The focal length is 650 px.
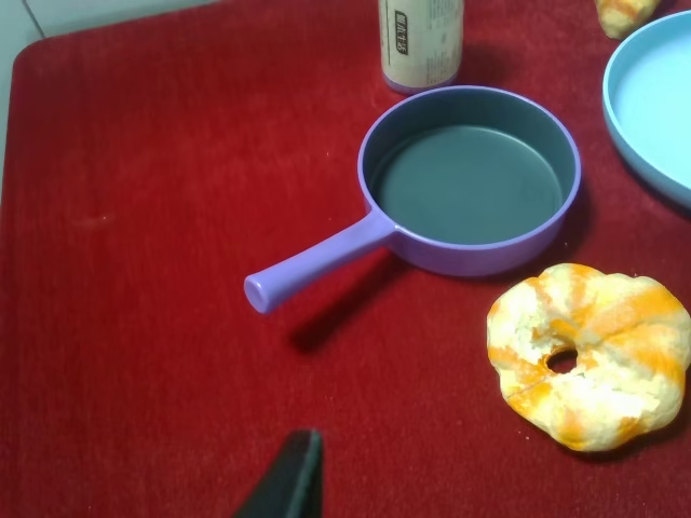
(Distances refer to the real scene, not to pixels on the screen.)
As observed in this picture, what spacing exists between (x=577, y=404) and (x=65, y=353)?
0.983 feet

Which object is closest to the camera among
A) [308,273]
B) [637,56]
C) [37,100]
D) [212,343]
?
[308,273]

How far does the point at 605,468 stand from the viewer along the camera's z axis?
34.7 centimetres

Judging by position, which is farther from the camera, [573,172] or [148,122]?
[148,122]

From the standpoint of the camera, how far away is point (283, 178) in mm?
473

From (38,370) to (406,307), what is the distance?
22.7cm

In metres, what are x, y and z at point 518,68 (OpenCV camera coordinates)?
(0.125, -0.160, 0.528)

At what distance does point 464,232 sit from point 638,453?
0.165 m

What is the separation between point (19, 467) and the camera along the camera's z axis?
36.6 centimetres

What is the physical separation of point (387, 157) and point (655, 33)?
8.75 inches

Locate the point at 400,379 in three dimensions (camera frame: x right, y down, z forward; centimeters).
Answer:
(2.2, 6.4, 38.1)

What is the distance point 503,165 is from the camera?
1.522 feet

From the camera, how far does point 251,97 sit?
1.720 ft

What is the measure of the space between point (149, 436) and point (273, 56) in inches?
12.99

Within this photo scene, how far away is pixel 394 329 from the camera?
1.310ft

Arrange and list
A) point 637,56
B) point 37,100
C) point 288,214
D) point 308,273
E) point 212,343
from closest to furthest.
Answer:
point 308,273 → point 212,343 → point 288,214 → point 637,56 → point 37,100

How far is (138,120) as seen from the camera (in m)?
0.518

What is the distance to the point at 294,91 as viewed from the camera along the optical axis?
525mm

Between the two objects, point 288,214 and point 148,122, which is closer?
point 288,214

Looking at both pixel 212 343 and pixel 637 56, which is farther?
pixel 637 56

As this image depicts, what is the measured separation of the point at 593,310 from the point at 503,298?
0.051m

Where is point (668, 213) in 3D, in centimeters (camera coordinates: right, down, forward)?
(20.1, -3.7, 43.7)

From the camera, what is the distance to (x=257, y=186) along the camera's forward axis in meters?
0.471
